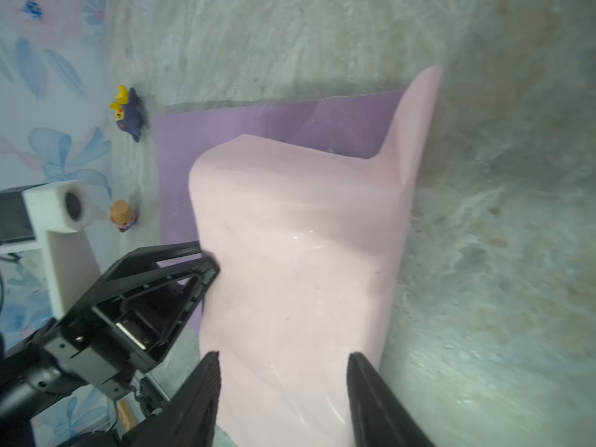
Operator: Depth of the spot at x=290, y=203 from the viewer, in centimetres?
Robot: It's roughly 14.3 cm from the lens.
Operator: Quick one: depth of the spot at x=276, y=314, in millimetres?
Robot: 166 mm.
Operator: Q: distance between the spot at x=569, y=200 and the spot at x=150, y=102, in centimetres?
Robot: Best guess: 45.3 cm.
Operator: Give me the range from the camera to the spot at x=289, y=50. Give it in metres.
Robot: Looks like 0.220 m.
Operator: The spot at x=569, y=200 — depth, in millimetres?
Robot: It's roughly 136 mm from the lens.
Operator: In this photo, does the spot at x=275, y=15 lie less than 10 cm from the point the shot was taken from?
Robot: No.
